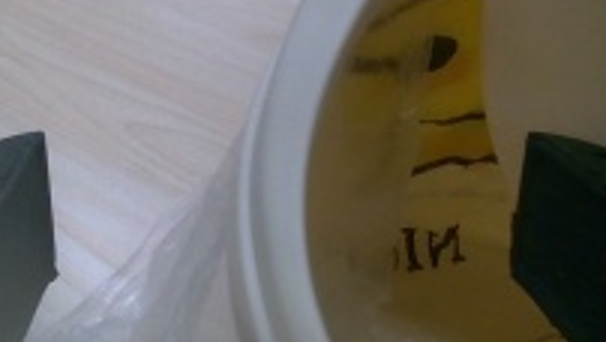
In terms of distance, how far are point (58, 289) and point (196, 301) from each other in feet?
0.427

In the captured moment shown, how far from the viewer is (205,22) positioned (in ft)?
0.970

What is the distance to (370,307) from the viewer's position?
0.732 ft

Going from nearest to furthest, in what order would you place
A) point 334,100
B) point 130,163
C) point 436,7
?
point 334,100 < point 436,7 < point 130,163

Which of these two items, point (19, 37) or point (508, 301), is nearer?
point (508, 301)

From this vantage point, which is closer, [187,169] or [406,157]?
[406,157]

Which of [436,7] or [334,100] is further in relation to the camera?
[436,7]

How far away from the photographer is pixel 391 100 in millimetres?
154

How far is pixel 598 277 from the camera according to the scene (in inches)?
3.39

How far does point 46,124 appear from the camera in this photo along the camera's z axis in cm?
26.1

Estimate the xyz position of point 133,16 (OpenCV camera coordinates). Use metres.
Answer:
(-0.079, -0.072, 0.295)

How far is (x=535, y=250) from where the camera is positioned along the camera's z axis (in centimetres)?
9.8

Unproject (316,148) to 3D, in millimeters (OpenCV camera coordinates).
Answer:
(2, -3, 89)

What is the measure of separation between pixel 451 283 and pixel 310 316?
0.526ft

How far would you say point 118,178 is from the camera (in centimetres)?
25.0

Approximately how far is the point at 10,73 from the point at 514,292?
0.219 metres

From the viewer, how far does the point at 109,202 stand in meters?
0.245

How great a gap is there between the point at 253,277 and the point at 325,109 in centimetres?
2.5

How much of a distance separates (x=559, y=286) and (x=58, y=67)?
240 millimetres

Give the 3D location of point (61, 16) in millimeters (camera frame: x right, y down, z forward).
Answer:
(-114, -73, 292)

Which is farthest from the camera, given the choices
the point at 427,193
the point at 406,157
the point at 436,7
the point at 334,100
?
the point at 427,193

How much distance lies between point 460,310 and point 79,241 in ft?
0.445

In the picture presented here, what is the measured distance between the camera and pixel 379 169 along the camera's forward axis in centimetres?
17.3
